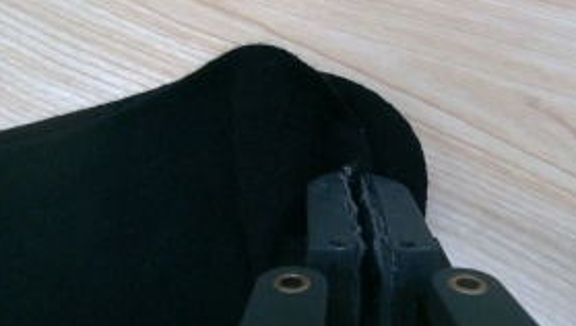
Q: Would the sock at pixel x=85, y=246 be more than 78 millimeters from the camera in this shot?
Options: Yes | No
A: Yes
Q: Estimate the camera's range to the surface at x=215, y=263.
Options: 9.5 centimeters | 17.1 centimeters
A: 9.5 centimeters
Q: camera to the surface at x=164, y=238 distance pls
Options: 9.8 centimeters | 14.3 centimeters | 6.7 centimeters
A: 9.8 centimeters
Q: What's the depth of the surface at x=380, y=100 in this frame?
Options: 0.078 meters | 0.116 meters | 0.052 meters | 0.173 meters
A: 0.116 meters
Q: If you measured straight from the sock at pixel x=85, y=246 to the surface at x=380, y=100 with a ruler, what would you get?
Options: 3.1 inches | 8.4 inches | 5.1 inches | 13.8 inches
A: 3.1 inches
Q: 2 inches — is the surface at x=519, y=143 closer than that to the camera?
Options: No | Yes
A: No
